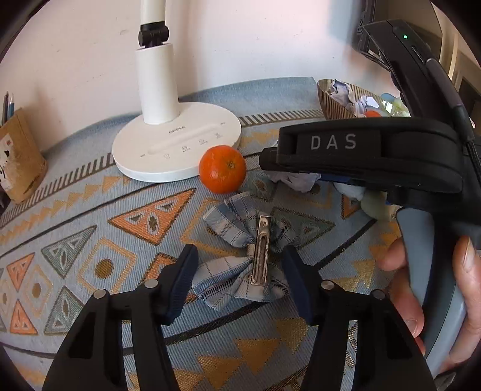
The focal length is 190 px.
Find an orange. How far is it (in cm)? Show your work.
Location: (222, 169)
Edges: (222, 145), (222, 194)
Apparent size = 194 - 145 = 49 px
True size ≈ 3.9 cm
Distance = focal length × true size / apparent size = 190 × 3.9 / 49 = 15.1 cm
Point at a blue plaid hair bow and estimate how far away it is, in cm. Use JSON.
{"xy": [222, 280], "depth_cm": 10.6}
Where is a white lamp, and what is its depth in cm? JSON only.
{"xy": [177, 144], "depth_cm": 17.5}
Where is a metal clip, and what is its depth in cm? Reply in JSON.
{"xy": [260, 253], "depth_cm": 11.5}
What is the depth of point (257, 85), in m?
0.298
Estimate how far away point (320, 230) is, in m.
0.145
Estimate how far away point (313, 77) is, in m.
0.332
